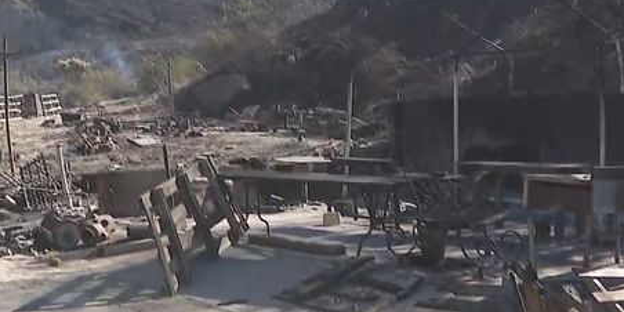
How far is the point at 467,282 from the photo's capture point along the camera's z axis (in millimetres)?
7752

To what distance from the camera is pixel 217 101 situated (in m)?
33.4

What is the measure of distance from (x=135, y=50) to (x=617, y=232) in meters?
52.8

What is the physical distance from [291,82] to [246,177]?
22.4 metres

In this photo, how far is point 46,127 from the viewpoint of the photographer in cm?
2747

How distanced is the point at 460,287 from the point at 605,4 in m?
11.9

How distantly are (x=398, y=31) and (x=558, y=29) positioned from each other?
41.1ft

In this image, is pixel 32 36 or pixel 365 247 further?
pixel 32 36

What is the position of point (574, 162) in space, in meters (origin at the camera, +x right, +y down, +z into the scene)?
(3.24, 0.07, 12.13)

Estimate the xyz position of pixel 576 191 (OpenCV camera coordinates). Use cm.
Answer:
(209, 28, 780)

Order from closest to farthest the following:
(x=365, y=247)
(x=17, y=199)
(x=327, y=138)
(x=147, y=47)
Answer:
(x=365, y=247), (x=17, y=199), (x=327, y=138), (x=147, y=47)

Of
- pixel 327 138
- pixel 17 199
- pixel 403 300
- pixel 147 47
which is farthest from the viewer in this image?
pixel 147 47

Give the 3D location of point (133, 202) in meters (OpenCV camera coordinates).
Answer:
(-2.44, 0.64, 12.84)

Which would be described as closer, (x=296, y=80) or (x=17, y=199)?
(x=17, y=199)

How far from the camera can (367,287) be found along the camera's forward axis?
790 cm

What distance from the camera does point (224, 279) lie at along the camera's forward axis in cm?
855

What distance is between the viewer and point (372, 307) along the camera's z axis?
24.1 feet

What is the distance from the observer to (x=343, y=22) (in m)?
37.0

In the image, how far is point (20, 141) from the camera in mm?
24270

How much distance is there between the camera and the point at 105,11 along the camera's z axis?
66035 millimetres

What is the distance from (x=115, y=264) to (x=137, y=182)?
3.52m

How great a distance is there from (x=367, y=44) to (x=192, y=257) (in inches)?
948

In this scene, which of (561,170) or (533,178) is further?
(561,170)
